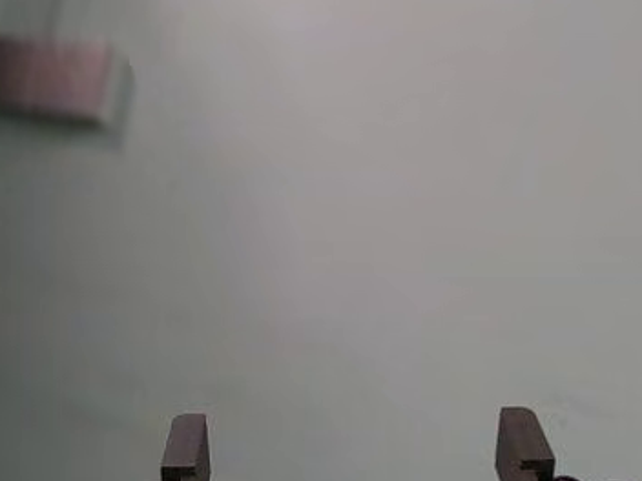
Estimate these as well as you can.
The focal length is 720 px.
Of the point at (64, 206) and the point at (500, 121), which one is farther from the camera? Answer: the point at (64, 206)
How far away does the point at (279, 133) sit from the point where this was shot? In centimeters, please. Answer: 76.5cm
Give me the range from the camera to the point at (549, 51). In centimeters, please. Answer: 70.0cm
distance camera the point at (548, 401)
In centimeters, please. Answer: 68.3cm
